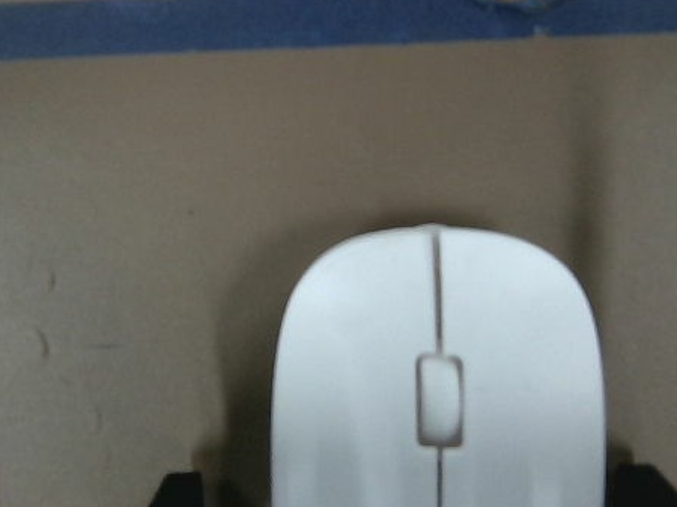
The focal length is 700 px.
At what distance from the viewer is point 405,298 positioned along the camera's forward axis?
11.9 centimetres

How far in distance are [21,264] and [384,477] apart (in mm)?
80

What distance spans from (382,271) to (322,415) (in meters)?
0.027

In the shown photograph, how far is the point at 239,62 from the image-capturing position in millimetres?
127

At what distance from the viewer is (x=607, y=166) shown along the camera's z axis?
129mm

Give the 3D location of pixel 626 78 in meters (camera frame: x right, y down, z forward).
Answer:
(0.052, -0.032, 0.125)

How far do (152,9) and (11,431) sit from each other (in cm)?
9.0

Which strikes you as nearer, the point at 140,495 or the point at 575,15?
the point at 575,15

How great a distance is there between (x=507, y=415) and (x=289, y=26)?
0.257 feet

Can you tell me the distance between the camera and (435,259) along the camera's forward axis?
0.119 meters

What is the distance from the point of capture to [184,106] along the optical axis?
12.9 centimetres

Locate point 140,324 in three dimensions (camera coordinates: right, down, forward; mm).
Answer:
(-39, 14, 140)

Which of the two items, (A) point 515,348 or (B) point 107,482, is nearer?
(A) point 515,348

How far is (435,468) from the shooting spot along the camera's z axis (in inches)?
4.73

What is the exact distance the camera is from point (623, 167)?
12.9 cm

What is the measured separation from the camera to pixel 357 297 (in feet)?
0.394

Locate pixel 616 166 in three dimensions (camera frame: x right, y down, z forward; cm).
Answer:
(5.2, -1.6, 12.9)

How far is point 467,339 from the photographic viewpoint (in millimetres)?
118

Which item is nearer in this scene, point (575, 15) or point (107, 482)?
point (575, 15)

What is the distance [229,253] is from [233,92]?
0.031m

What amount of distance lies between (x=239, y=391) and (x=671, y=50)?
105 millimetres
